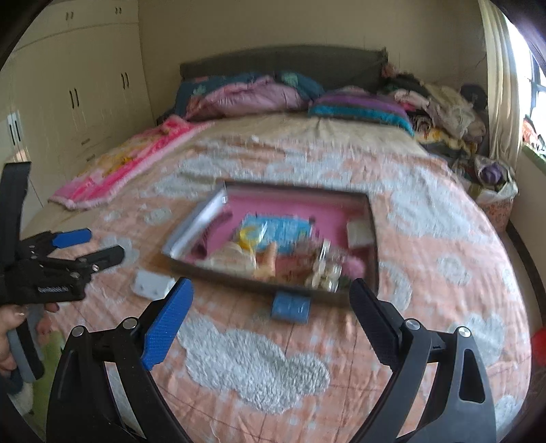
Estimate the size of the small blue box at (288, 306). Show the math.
Real size ≈ 4.2 cm
Opposite edges: (272, 303), (309, 311)
Size in pixels = √((309 - 272)² + (311 - 303)²) = 38 px
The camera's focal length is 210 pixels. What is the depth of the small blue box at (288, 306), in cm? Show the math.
Distance = focal length × real size / size in pixels = 210 × 4.2 / 38 = 23.2 cm
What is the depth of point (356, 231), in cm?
31.1
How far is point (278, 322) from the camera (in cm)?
23.0
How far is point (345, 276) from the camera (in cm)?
23.7
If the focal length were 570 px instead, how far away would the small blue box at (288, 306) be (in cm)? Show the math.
Distance = focal length × real size / size in pixels = 570 × 4.2 / 38 = 63.0 cm
